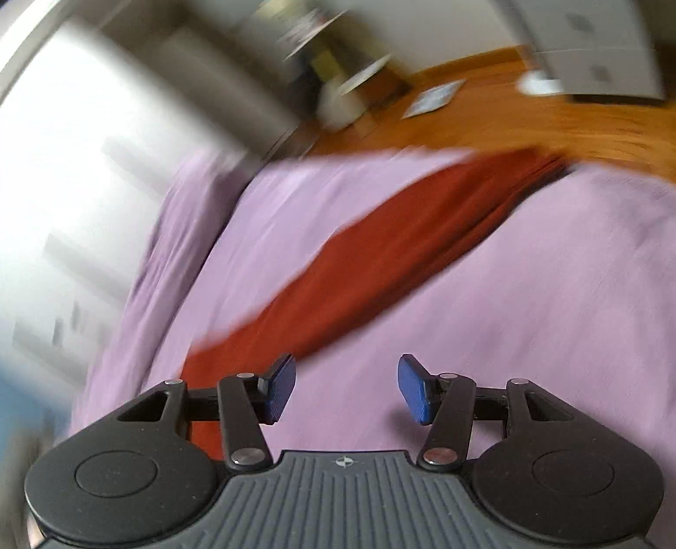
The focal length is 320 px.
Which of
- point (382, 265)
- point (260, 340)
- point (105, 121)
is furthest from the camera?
point (105, 121)

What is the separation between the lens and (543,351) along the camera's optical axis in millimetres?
136

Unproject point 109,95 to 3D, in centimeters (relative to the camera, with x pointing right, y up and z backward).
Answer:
(-158.3, 124.8, -158.1)

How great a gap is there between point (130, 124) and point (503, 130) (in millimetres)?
2225

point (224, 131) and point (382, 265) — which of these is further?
point (224, 131)

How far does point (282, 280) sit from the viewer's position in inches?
16.48

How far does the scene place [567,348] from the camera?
12.8cm

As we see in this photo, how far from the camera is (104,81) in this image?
1524 millimetres

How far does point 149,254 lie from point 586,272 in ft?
3.907

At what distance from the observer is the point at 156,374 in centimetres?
71.7

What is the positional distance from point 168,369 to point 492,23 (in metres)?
1.878

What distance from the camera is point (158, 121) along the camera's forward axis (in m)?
1.824

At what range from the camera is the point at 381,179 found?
1.217 ft

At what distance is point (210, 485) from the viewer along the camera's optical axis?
0.147ft

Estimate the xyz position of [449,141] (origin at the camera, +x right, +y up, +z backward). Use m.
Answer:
(0.487, 0.589, -1.296)

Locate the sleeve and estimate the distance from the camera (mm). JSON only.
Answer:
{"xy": [384, 259], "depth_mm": 253}

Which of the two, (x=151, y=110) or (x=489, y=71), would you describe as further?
(x=151, y=110)

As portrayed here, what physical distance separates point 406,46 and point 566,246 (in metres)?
2.026
